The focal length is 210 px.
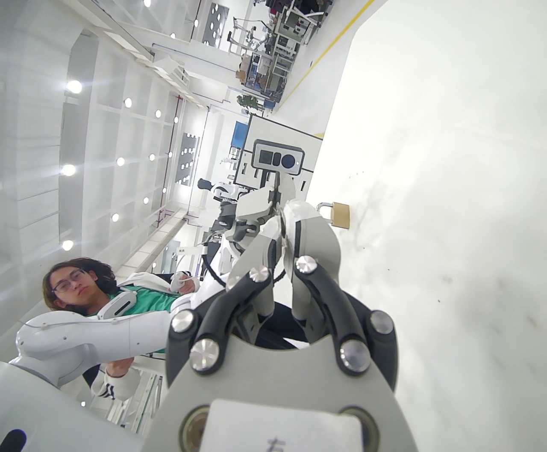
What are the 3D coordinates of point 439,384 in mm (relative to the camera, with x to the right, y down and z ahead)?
(135, 141, 162)

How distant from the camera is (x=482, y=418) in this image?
12.5 centimetres

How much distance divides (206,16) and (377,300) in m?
7.375

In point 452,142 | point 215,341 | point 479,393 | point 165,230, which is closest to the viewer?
point 215,341

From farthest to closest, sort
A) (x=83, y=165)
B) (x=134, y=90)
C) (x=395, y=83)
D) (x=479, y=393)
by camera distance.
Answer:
(x=134, y=90) > (x=83, y=165) > (x=395, y=83) > (x=479, y=393)

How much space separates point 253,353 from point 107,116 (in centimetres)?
527.1

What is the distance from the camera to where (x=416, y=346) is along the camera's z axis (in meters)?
0.191

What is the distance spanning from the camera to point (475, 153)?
0.573 feet

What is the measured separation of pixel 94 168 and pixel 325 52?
182.47 inches

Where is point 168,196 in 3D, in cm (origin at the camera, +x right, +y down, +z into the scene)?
(-337.6, -64.8, 617.2)

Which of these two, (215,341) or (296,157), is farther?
(296,157)

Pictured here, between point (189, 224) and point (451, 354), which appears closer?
point (451, 354)

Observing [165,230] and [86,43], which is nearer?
[86,43]

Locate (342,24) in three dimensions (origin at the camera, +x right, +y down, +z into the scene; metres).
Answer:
(0.889, -2.730, 2.749)

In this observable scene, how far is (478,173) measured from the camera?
0.170 m

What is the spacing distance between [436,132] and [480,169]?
0.238 feet

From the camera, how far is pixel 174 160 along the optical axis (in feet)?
19.679

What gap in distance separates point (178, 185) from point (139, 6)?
411.6cm

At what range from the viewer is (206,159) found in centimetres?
615.0

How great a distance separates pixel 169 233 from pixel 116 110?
3.311 meters

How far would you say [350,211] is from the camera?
1.149 feet

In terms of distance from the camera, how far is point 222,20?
5041 mm

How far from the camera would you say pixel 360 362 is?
57 mm
